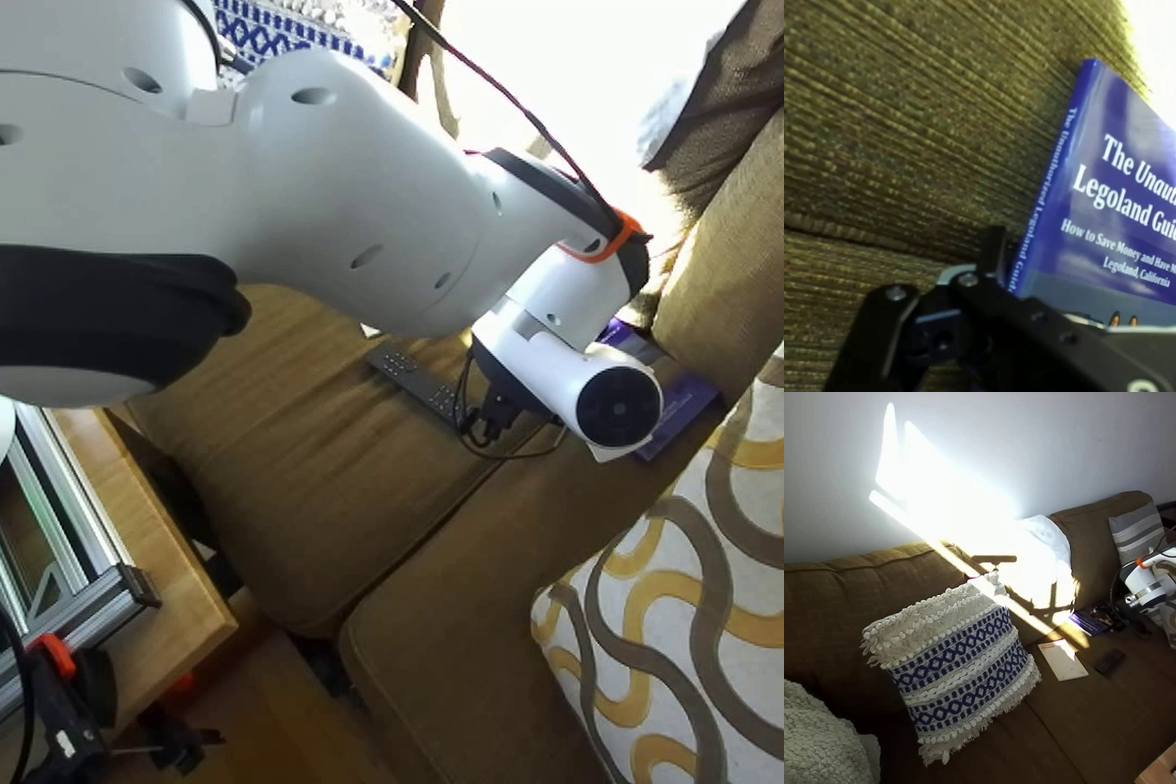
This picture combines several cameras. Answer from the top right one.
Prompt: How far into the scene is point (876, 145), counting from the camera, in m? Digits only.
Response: 0.131

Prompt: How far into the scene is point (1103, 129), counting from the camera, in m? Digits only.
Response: 0.158

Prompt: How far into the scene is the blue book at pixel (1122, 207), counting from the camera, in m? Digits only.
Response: 0.171

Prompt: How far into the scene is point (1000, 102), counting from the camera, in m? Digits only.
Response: 0.148

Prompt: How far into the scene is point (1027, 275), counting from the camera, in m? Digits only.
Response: 0.147

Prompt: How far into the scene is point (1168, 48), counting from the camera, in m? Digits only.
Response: 0.188

